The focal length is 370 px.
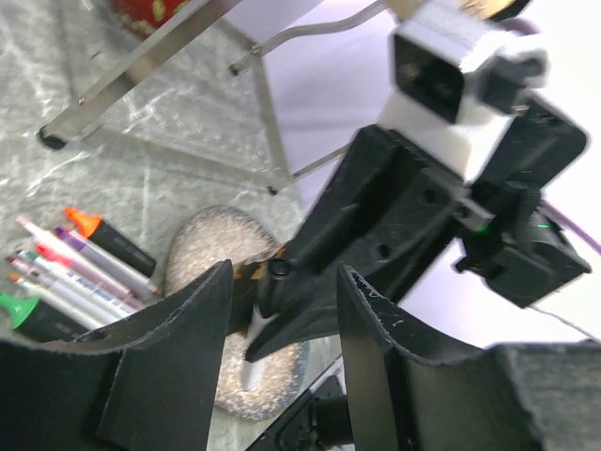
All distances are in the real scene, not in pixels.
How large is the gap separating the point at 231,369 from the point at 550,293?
324 mm

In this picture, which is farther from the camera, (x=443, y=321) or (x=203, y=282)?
(x=443, y=321)

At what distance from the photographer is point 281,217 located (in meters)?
0.682

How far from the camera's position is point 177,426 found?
0.083 metres

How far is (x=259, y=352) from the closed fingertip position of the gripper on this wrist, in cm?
4.6

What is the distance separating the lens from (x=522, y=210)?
0.796 ft

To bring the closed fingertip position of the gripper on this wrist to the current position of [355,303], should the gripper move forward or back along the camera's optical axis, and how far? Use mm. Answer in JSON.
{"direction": "back", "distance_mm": 48}

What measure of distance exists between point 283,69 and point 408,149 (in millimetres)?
753

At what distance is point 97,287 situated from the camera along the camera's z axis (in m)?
0.309

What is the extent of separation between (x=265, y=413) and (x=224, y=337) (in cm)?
35.2

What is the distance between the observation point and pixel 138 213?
1.310 ft

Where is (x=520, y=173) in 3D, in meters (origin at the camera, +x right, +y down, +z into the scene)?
(0.142, -0.035, 0.233)

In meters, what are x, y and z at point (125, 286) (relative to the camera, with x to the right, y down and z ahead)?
(-0.162, 0.054, 0.340)

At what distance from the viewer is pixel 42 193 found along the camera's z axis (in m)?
0.317

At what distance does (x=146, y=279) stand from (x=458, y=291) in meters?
0.578

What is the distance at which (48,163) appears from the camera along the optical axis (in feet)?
1.089

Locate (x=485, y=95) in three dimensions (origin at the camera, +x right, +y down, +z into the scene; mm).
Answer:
(80, -57, 157)

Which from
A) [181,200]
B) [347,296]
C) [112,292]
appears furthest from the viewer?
[181,200]

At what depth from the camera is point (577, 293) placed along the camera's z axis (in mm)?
278

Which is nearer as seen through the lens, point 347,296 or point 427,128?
point 347,296

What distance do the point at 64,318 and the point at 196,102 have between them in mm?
400

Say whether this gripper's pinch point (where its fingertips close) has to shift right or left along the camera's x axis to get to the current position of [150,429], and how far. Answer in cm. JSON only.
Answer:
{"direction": "left", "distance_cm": 2.3}

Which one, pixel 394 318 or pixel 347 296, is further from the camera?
pixel 347 296

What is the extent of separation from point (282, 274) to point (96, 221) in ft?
0.804

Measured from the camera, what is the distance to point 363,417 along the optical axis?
85mm

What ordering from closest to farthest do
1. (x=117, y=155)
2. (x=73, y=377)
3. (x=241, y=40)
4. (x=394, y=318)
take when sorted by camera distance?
1. (x=73, y=377)
2. (x=394, y=318)
3. (x=117, y=155)
4. (x=241, y=40)

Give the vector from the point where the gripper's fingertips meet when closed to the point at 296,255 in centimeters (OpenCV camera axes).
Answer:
(0.4, -0.5, 2.9)
